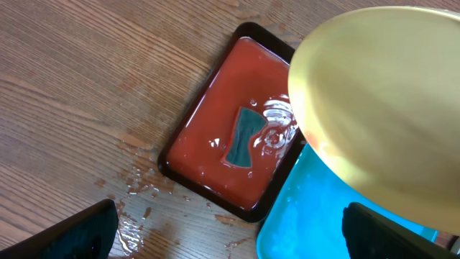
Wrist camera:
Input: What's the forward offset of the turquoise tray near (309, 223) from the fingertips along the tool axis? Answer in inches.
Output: 8.7 inches
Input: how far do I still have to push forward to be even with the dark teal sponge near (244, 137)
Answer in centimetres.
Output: 27.2 centimetres
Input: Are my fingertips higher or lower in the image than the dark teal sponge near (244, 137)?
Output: Lower
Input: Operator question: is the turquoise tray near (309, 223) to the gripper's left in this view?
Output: No
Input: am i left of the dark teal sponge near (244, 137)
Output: Yes
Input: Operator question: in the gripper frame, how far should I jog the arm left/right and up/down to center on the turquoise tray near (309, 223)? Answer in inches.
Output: Right 5.4 inches, then down 9.9 inches
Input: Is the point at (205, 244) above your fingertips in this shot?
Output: No
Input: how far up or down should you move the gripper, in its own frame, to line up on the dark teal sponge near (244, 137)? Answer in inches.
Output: Down 4.3 inches
